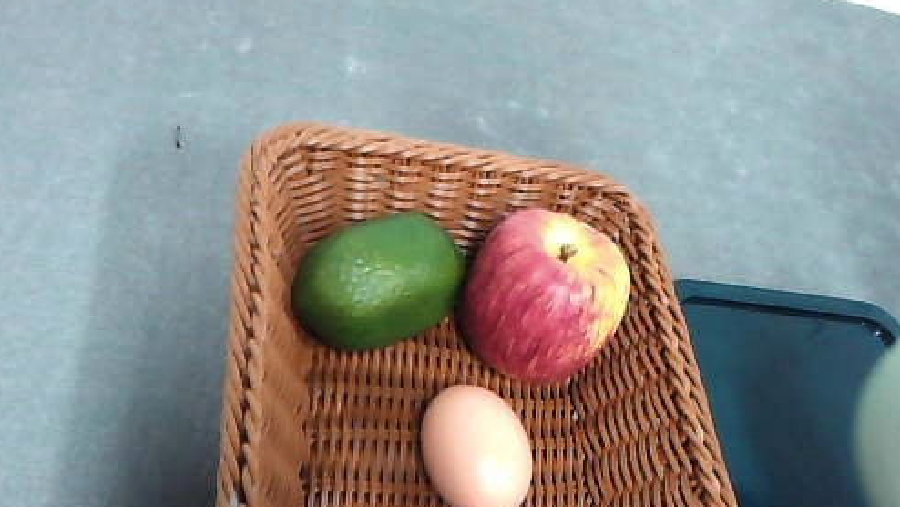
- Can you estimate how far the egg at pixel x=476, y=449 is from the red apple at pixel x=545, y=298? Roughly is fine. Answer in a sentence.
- The estimated distance from the egg at pixel x=476, y=449 to the red apple at pixel x=545, y=298 is 7 centimetres.
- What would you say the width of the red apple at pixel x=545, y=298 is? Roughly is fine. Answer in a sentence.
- The red apple at pixel x=545, y=298 is approximately 7 centimetres in width.
